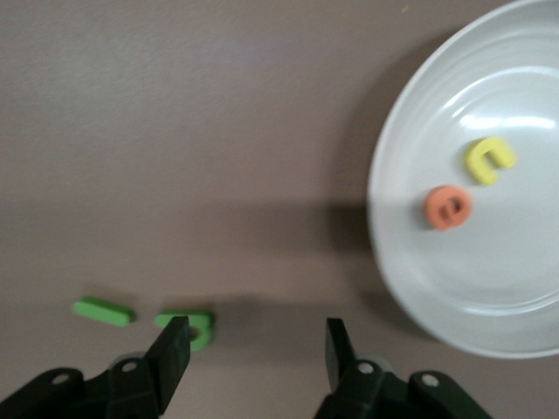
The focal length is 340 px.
Relative to the camera, the surface at x=253, y=157 sits at a depth of 19.4 cm.
A straight line from the surface at x=258, y=174 to the surface at x=409, y=63 would be 10.6 cm long.
The distance from the camera to the surface at x=409, y=63 is 19.1 cm.
distance from the surface at x=222, y=204 to the surface at x=478, y=226 is roughly 15.5 cm
Looking through the camera, the surface at x=228, y=247 is about 20.3 cm away.
The depth of the surface at x=266, y=44 is 18.4 cm.
Seen from the camera, the surface at x=222, y=204 lies at a depth of 19.8 cm.
